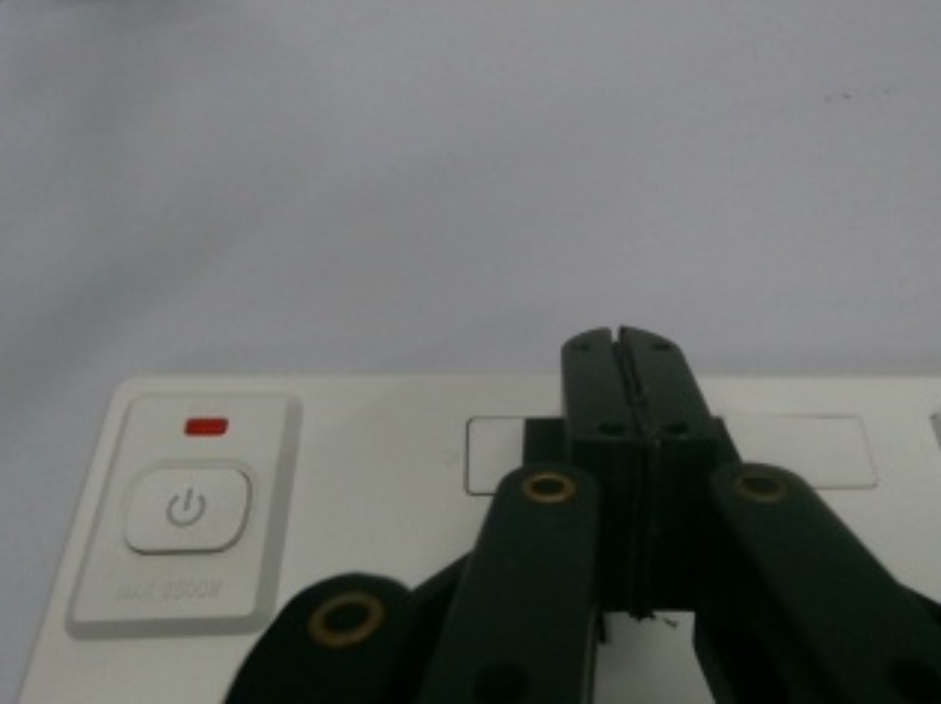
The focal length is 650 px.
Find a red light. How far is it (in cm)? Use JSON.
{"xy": [200, 426], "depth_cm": 10.8}
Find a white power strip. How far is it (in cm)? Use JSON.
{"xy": [274, 482], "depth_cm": 10.5}
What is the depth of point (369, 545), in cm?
10.3
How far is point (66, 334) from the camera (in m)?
0.14
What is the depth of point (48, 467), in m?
0.13
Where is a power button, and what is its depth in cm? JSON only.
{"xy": [188, 500], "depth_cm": 10.1}
